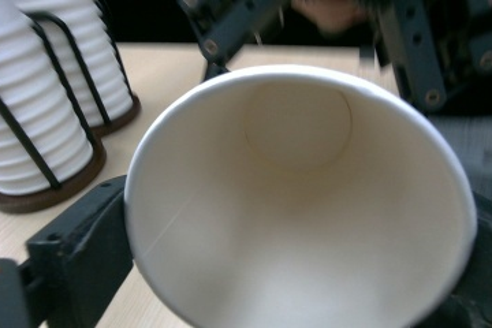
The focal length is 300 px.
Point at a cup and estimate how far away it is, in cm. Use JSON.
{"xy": [302, 215], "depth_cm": 10.8}
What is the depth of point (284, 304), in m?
0.082
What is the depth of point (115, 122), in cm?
33.3
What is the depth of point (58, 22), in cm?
25.8
